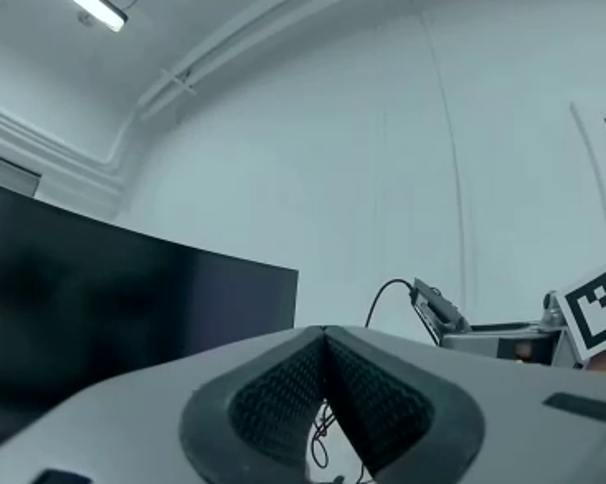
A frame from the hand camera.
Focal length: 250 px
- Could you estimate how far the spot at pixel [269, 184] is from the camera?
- approx. 1.38 meters
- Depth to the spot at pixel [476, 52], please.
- approx. 0.80 meters
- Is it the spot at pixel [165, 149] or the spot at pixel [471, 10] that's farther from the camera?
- the spot at pixel [165, 149]
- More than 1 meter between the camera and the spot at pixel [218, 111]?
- yes
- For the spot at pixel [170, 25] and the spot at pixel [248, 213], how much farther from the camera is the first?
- approx. 0.39 meters
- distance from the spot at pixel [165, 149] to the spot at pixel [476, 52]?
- approx. 2.92 meters
